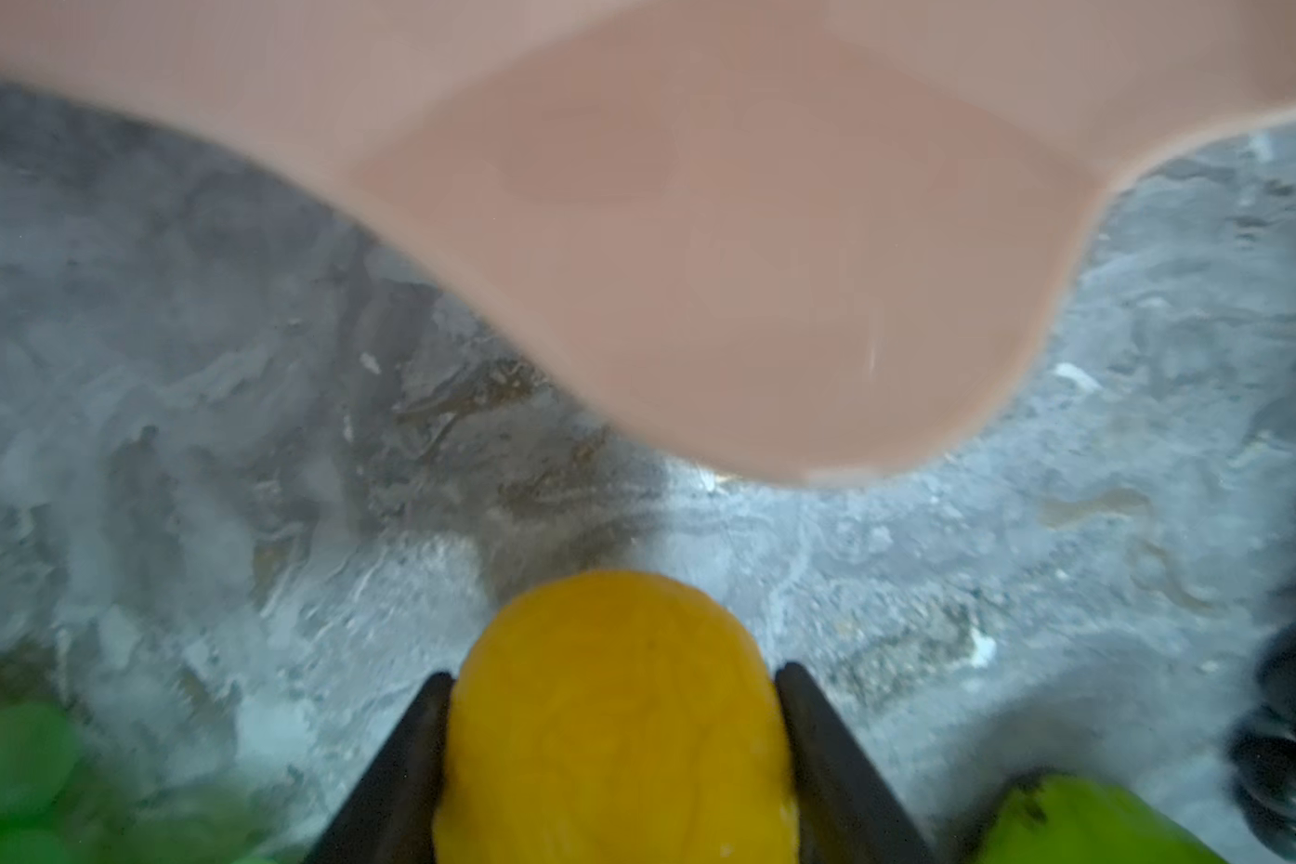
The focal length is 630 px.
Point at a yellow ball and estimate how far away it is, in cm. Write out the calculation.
Position in the image: (615, 730)
Edges: (448, 729), (783, 729)
Apparent size = 783 - 448 = 335 px
Physical size ~ 4.3 cm
Depth = focal length * physical size / apparent size = 630 * 4.3 / 335 = 8.1 cm
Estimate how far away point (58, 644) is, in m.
0.110
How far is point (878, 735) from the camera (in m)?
0.152
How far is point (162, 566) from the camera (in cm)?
10.9
